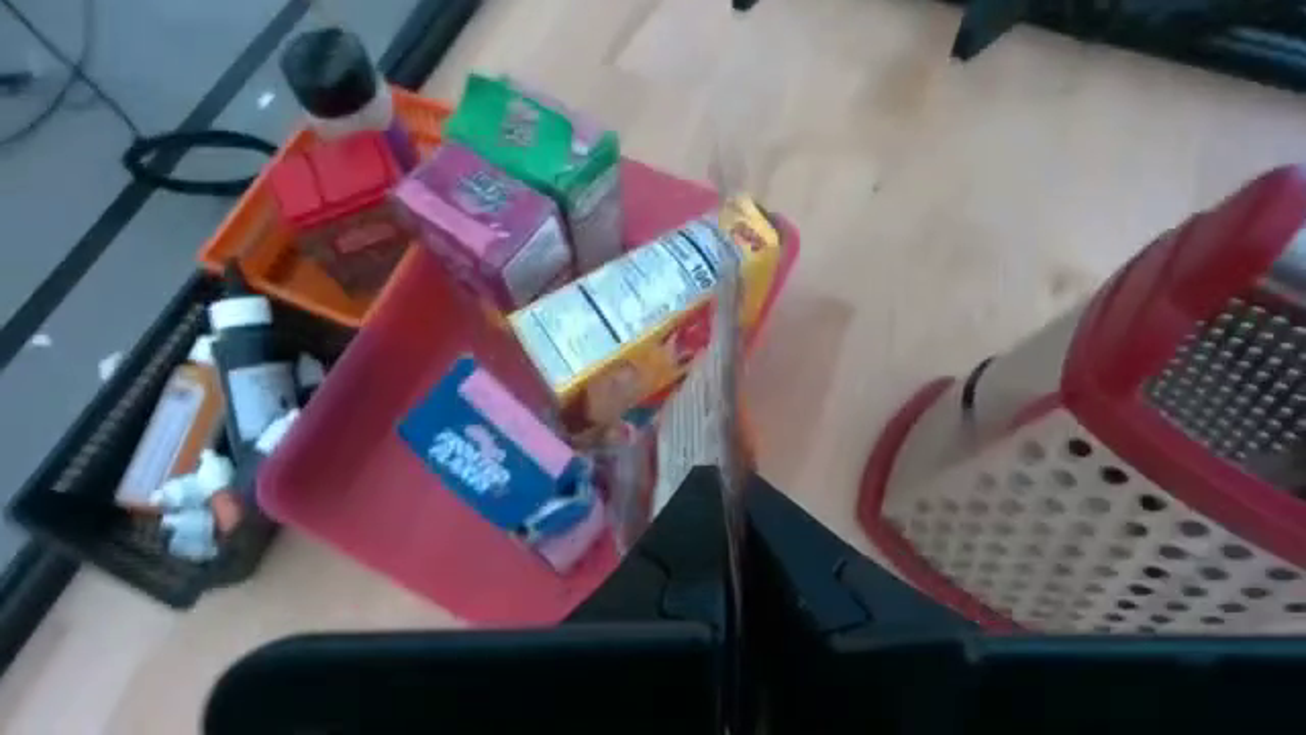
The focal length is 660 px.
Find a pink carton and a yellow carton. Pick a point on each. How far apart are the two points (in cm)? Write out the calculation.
Pink carton: pixel (482, 217), depth ≈ 29.4 cm
Yellow carton: pixel (615, 333), depth ≈ 27.2 cm
Offset across the image ≈ 8.1 cm
Depth offset = 29.4 - 27.2 = 2.2 cm
Distance = √(offset across the image² + depth offset²) = √(8.1² + 2.2²) = 8.4 cm
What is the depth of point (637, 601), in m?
0.063
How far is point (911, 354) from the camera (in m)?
0.400
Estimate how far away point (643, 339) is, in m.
0.273
